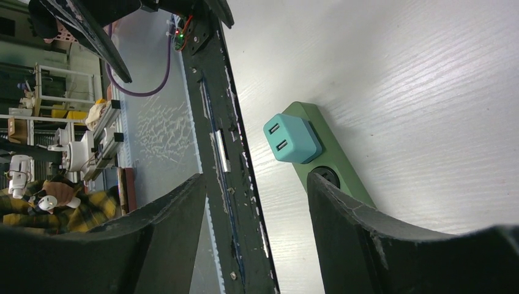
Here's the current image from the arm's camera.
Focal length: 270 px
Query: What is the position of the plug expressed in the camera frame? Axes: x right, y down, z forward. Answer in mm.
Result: [33, -1, 225]
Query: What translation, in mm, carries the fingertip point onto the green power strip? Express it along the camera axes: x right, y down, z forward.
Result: [72, -6, 101]
